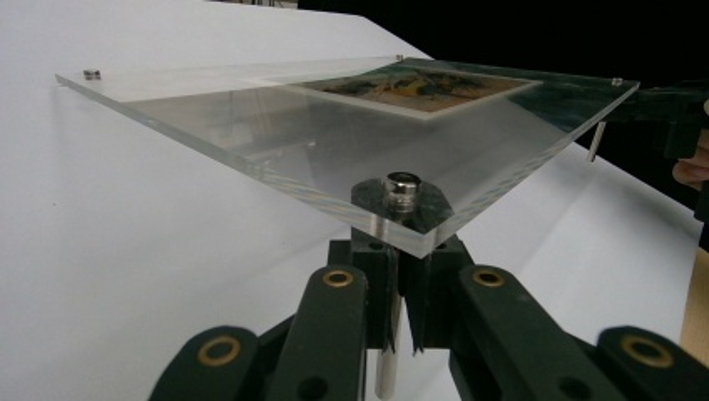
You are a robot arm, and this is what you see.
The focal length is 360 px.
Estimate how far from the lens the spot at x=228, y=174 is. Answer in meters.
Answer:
0.196 meters.
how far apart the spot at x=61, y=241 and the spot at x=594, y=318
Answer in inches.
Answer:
roughly 9.9 inches
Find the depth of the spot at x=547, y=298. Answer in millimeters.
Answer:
194 millimeters.
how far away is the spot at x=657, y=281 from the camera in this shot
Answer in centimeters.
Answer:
About 23.6 centimeters from the camera.
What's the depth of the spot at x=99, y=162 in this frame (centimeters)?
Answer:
Looks like 17.6 centimeters.
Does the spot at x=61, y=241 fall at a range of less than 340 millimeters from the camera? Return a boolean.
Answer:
True
